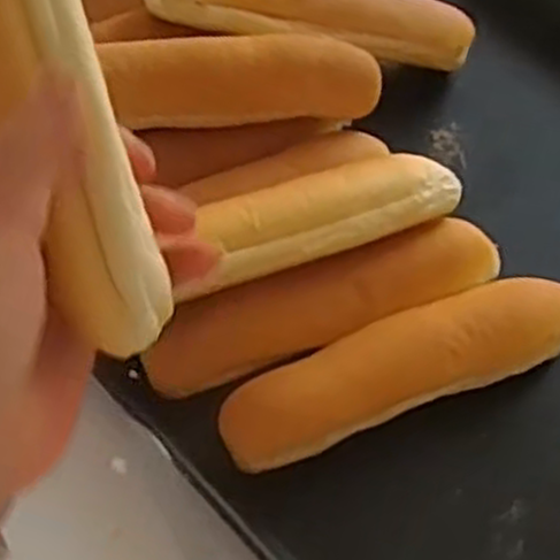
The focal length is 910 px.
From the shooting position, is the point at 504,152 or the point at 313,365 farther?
the point at 504,152

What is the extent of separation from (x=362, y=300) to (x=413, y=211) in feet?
0.169

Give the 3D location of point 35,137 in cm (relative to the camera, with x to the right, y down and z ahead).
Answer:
(-7.1, -4.1, 26.5)

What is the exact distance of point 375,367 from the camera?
1.382 feet

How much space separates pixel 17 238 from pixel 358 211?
20.3cm

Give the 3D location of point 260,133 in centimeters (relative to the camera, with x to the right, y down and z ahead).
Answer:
(-1.1, -8.3, 52.0)

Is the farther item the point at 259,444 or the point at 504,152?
the point at 504,152

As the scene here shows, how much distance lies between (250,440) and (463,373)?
10.8 cm

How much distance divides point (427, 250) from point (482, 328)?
0.175ft

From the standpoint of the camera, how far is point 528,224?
519 mm

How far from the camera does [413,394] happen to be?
43.0cm

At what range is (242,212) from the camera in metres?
0.428

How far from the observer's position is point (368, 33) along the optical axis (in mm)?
540

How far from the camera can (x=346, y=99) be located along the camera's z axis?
0.499 m

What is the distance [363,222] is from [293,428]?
0.341 feet

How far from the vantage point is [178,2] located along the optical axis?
0.524m

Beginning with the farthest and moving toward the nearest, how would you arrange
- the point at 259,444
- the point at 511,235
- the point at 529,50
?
the point at 529,50
the point at 511,235
the point at 259,444

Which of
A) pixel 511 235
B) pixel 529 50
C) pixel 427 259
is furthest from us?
pixel 529 50

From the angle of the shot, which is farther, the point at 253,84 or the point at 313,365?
the point at 253,84

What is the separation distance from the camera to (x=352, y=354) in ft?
1.389

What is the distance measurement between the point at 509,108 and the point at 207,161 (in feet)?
0.637

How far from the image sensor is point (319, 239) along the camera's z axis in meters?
0.433

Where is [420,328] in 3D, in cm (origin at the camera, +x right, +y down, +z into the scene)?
(6.7, 2.3, 42.9)
